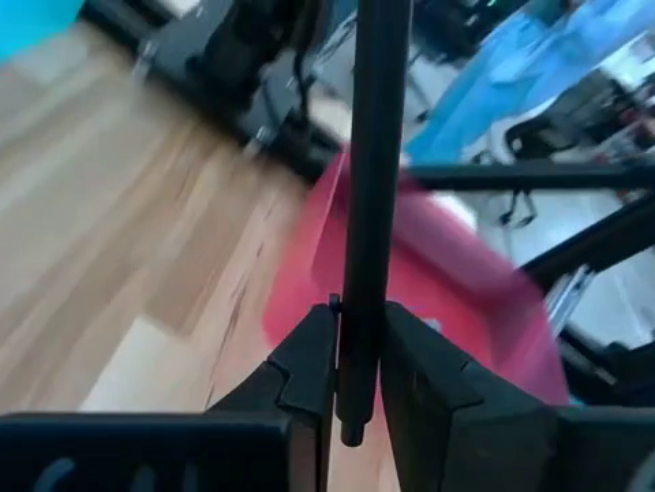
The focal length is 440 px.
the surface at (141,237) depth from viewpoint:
0.284 metres
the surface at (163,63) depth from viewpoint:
0.358 metres
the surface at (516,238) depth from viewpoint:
2.936 metres
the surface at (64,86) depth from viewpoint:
0.313 metres
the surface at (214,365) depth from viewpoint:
0.265 metres
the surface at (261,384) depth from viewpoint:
0.066 metres
